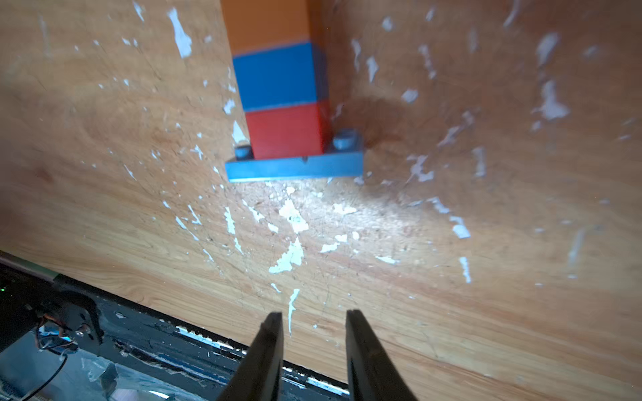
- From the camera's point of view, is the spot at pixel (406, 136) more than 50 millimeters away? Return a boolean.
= true
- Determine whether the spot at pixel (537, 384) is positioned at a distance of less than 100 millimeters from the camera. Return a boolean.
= false
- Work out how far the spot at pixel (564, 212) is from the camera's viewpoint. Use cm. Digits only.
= 11.1
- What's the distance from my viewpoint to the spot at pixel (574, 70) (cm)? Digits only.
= 9.0
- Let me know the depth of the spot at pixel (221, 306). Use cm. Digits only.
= 20.1
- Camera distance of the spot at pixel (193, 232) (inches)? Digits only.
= 6.8
